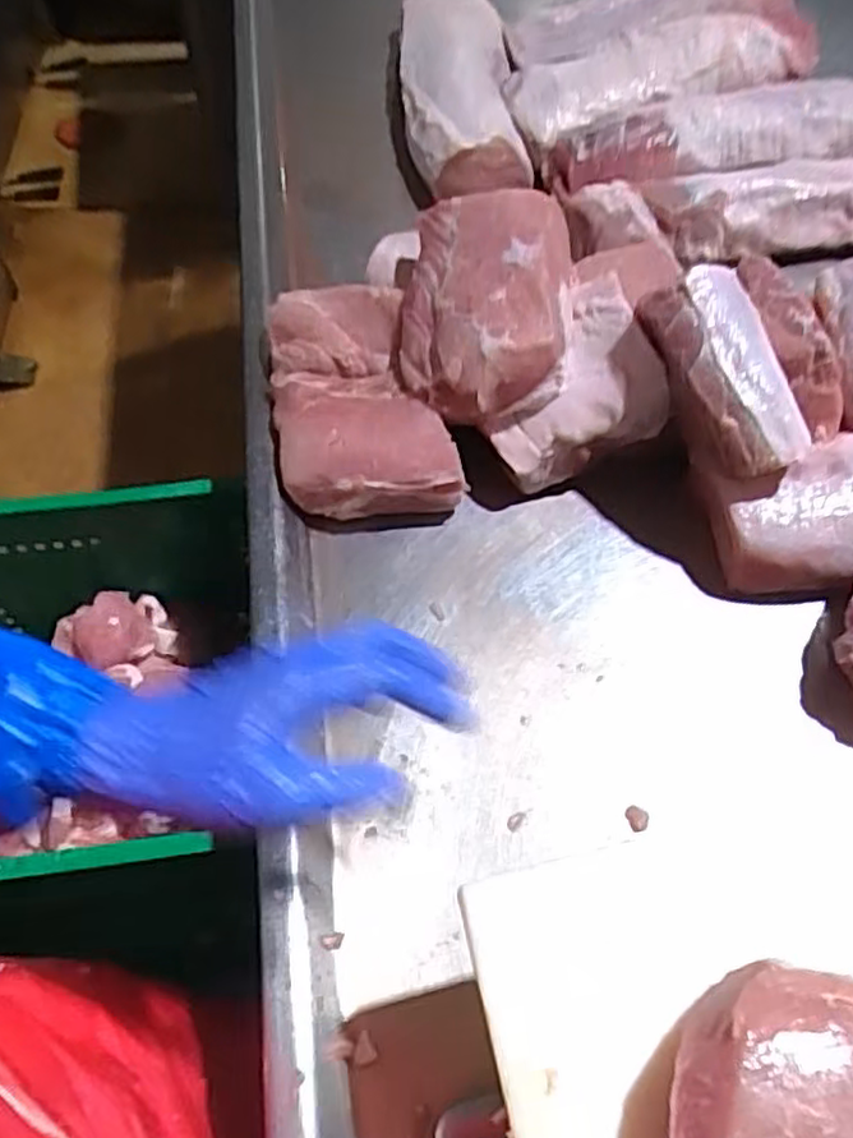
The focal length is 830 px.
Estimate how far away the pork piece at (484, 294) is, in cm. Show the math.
Endpoints: (481, 193), (483, 430)
Actual size ≈ 18.7 cm
Size in the image = √((483 − 481)² + (430 − 193)²) = 237 px
Depth = focal length × actual size / size in the image = 830 × 18.7 / 237 = 65.5 cm
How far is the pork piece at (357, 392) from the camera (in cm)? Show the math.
Endpoints: (365, 285), (365, 521)
Actual size ≈ 19.6 cm
Size in the image = 521 − 285 = 236 px
Depth = focal length × actual size / size in the image = 830 × 19.6 / 236 = 68.9 cm
